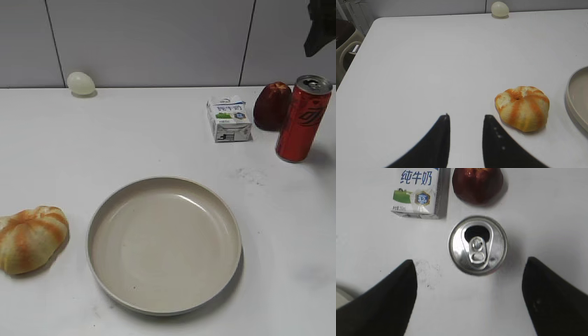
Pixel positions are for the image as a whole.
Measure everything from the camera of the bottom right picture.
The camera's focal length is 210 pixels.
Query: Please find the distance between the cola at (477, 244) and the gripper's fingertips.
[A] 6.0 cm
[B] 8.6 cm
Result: A
